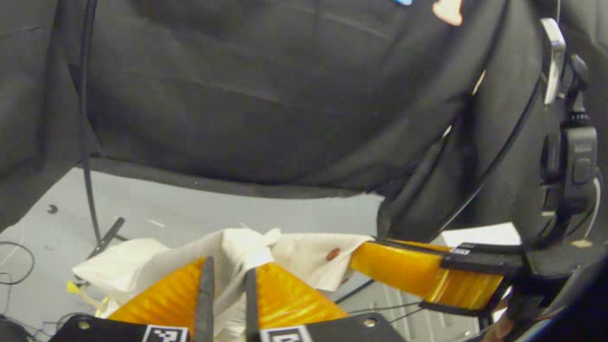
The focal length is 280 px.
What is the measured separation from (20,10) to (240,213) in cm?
143.5

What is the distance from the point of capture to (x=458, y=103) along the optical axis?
1291mm

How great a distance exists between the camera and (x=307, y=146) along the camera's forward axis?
1306mm

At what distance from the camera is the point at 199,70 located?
89.8 centimetres

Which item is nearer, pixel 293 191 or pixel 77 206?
pixel 77 206

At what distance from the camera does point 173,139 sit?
111.6 cm

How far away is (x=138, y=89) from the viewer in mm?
892

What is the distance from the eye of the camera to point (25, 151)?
691mm

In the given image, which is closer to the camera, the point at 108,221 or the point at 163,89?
the point at 163,89

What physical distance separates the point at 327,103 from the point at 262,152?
0.398 m

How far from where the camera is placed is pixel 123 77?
2.744 feet

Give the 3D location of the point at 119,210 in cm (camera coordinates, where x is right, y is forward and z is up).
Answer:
(-90.3, 118.1, -27.1)

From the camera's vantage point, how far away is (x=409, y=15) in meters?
0.914

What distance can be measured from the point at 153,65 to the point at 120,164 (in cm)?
72.1

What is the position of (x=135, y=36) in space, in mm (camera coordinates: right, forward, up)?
(-579, 737, 531)

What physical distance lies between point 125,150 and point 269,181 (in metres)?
0.767

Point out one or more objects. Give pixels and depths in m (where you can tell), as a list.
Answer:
- black clothes rack (87, 66)
- grey floor (193, 210): 1.352 m
- cream shirt (158, 262)

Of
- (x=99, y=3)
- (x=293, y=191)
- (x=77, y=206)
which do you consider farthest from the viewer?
(x=293, y=191)
